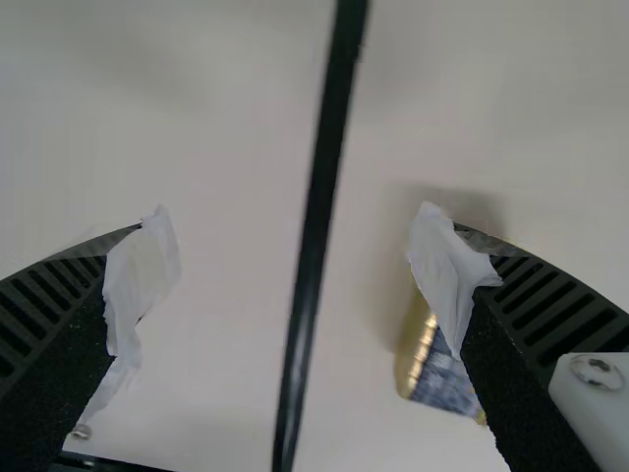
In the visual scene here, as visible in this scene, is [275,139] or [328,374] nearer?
[275,139]

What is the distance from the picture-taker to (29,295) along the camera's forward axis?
7.6 centimetres

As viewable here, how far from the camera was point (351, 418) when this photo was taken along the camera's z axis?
10.67 inches

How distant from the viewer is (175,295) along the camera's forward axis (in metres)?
0.253

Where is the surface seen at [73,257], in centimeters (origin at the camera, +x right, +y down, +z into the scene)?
(-5.6, 0.5, 8.8)

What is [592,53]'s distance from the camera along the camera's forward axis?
0.208 meters

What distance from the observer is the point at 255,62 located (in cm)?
21.6

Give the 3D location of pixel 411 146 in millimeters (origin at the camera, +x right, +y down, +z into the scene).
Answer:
(55, -52, 223)

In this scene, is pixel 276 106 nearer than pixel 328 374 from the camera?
Yes

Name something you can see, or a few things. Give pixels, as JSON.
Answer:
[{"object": "can", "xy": [442, 379]}]

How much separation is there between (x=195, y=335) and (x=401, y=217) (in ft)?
0.515

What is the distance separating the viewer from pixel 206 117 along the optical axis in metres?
0.225

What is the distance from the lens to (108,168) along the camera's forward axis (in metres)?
0.235

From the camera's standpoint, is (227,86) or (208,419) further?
(208,419)

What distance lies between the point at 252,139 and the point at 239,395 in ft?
0.576

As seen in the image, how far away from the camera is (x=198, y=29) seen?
0.701 feet

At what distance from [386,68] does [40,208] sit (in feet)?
0.755

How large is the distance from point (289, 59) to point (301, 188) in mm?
72
